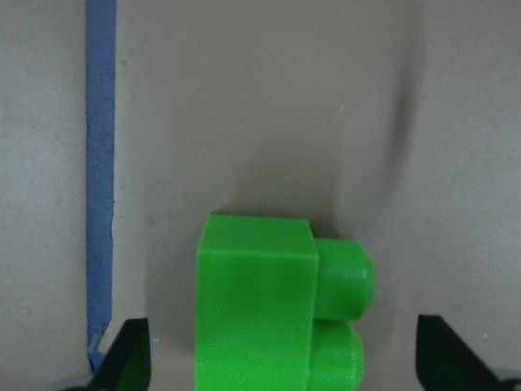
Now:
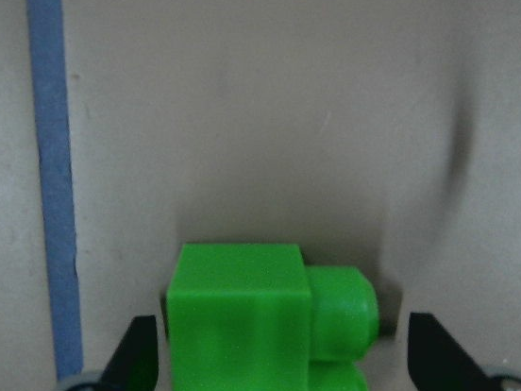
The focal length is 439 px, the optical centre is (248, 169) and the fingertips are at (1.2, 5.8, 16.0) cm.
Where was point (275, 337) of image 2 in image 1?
[286, 293]
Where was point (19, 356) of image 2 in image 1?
[55, 307]
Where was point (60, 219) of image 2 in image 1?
[101, 187]
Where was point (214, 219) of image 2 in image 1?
[236, 194]
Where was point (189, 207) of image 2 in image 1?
[214, 182]
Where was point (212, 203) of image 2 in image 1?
[235, 180]
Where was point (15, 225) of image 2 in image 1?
[61, 189]
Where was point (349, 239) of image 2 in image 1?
[353, 218]
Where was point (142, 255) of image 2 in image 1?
[170, 222]
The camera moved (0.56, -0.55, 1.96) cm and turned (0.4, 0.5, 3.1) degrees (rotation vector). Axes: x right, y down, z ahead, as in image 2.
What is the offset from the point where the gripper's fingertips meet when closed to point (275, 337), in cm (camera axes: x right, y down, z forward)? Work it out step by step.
Match in image 1: (286, 293)
Lens distortion: small
Without the rotation = (286, 293) rotated by (-0.4, -0.5, -3.1) degrees = (289, 294)
Parallax in y = 294 - 337 = -43 px
Pixels from centre = 294 - 169 = 125 px
Depth = (focal length * move down - pixels from centre * move ahead) / parallax = (439 * (-0.55) - 125 * 1.96) / (-43) = (-241.45 - 245) / (-43) = -486.45 / (-43) = 11.3 cm
Right of the camera = (x - centre x) * depth / focal length = (275 - 248) * 11.3 / 439 = 0.7 cm
Down from the camera = (y - centre y) * depth / focal length = (337 - 169) * 11.3 / 439 = 4.3 cm
Offset = (right, down, depth) - fingertips = (0.7, 4.3, 11.3) - (1.2, 5.8, 16.0) = (-0.5, -1.5, -4.7) cm
Between the fingers? no
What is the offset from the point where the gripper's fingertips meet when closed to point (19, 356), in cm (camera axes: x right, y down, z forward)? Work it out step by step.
Match in image 1: (55, 307)
Lens distortion: small
Without the rotation = (55, 307) rotated by (-0.4, -0.5, -3.1) degrees = (58, 321)
Parallax in x = 58 - 19 = 39 px
Pixels from centre = 58 - 248 = -190 px
Depth = (focal length * move right - pixels from centre * move ahead) / parallax = (439 * 0.56 - (-190) * 1.96) / 39 = (245.84 - (-372.4)) / 39 = 618.24 / 39 = 15.9 cm
Right of the camera = (x - centre x) * depth / focal length = (19 - 248) * 15.9 / 439 = -8.3 cm
Down from the camera = (y - centre y) * depth / focal length = (356 - 169) * 15.9 / 439 = 6.8 cm
Offset = (right, down, depth) - fingertips = (-8.3, 6.8, 15.9) - (1.2, 5.8, 16.0) = (-9.5, 1.0, -0.1) cm
Between the fingers? no
